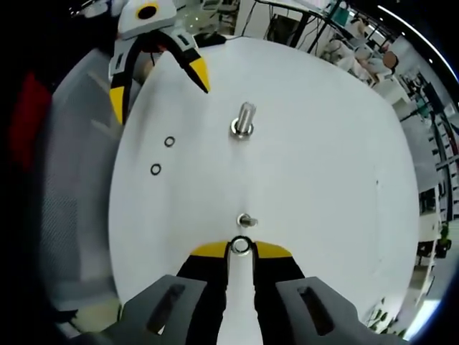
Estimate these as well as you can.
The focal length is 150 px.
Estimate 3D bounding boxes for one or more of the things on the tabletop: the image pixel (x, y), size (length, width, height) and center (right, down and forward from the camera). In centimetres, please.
1. silver metal bolt: [242, 127]; [3.4, 2.5, 6.7]; [1.9, -7.0, 21.3] cm

